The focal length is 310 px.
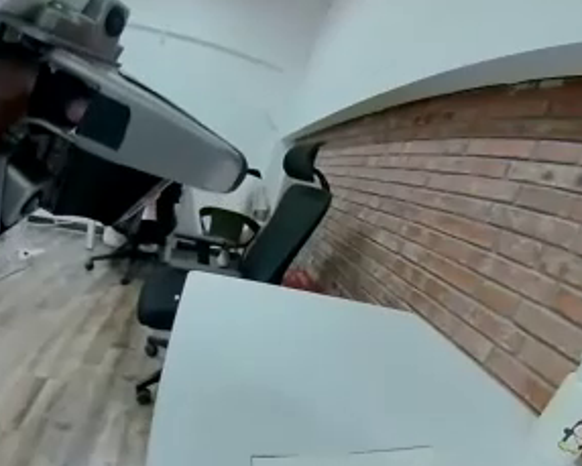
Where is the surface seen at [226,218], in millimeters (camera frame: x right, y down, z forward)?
(-512, -121, 2542)

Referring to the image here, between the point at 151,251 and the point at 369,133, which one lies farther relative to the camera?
the point at 151,251

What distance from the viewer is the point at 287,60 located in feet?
11.314

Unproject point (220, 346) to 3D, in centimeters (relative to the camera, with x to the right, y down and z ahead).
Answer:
(-10.2, 15.3, 40.8)

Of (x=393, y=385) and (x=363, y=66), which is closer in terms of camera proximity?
(x=393, y=385)

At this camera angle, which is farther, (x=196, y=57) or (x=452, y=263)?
(x=196, y=57)

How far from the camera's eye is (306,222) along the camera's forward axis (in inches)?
48.69

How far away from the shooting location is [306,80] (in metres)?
3.050

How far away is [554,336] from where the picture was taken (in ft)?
1.359

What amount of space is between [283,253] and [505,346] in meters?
0.890

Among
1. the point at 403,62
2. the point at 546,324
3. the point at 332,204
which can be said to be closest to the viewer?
the point at 546,324

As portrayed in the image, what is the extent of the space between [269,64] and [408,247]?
124.97 inches

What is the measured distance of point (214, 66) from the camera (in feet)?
10.922

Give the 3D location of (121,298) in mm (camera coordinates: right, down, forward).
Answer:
(-1131, 373, 1936)

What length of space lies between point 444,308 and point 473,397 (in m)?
0.337

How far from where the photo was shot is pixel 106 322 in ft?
5.272

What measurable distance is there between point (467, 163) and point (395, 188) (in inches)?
14.21

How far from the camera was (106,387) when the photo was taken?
1.114 m

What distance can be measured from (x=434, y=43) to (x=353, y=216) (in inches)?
31.54

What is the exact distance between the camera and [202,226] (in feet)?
8.557

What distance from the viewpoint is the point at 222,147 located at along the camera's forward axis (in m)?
0.153

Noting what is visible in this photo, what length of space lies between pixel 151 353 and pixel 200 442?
1.397m

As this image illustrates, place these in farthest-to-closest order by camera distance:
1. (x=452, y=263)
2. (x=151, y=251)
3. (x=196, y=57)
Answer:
(x=196, y=57) → (x=151, y=251) → (x=452, y=263)
